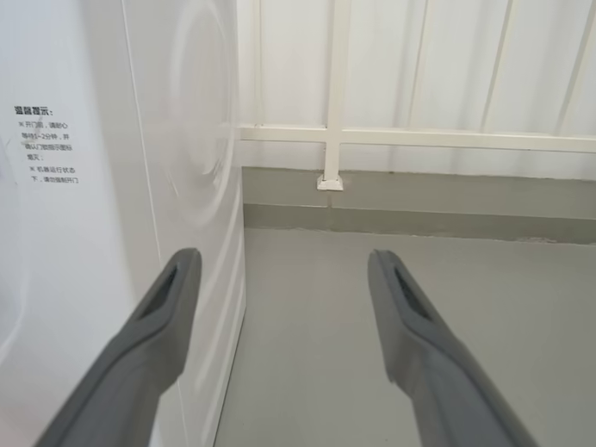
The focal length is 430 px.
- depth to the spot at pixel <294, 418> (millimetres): 609
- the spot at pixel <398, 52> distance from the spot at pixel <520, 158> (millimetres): 470
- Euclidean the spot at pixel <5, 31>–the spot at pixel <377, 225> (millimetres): 928
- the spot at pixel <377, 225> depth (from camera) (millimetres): 1051
